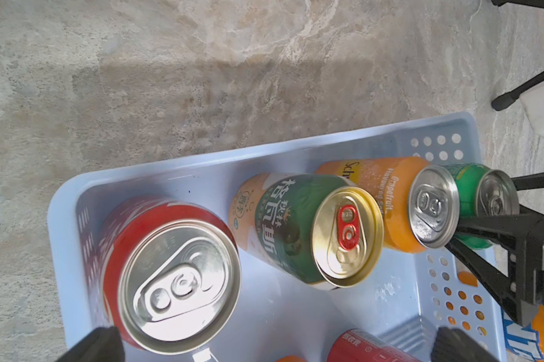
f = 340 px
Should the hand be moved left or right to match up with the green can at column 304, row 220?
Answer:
Hmm, right.
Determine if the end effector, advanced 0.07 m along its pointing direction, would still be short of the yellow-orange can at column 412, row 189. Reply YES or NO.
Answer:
YES.
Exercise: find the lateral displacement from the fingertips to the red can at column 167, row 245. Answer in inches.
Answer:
2 in left to line up with the red can at column 167, row 245.
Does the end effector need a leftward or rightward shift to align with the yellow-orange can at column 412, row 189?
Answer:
From what I can see, right.
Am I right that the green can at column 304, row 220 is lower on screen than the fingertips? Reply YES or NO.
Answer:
NO.
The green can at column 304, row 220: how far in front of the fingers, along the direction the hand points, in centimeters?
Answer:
Something like 9 cm.
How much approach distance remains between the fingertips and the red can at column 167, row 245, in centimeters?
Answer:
Roughly 5 cm.
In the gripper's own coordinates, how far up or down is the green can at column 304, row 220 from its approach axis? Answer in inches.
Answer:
For the arm to point straight at the green can at column 304, row 220, its up/down shift in the gripper's frame is 1 in down.
